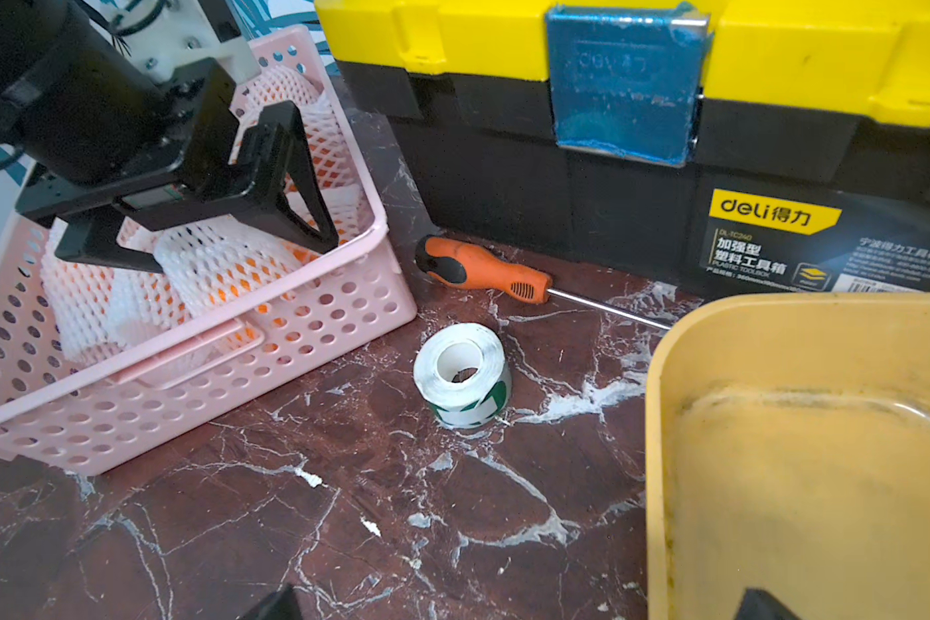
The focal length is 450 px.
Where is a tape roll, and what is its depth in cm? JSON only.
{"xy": [465, 348], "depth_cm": 26.7}
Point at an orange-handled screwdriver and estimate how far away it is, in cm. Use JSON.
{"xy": [455, 262], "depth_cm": 30.5}
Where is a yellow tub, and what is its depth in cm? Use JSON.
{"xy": [907, 459], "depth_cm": 21.2}
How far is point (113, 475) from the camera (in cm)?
29.4
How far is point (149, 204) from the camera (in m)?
0.21
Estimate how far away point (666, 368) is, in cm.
19.7
